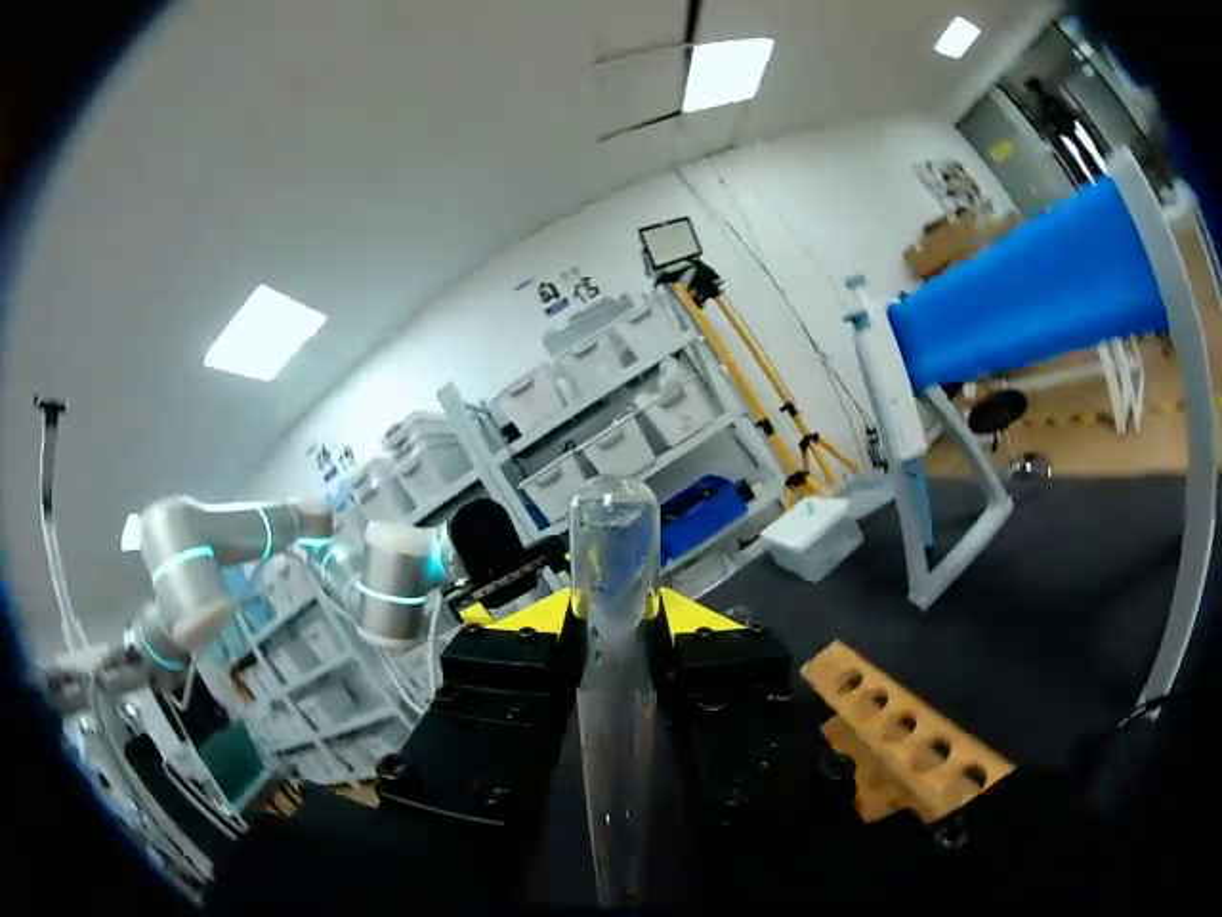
For the white box located at (621,453), is its width over 0.6m?
no
Tell me how far into the scene the white box located at (621,453) sits, measured from the camera.
1.7m or so.
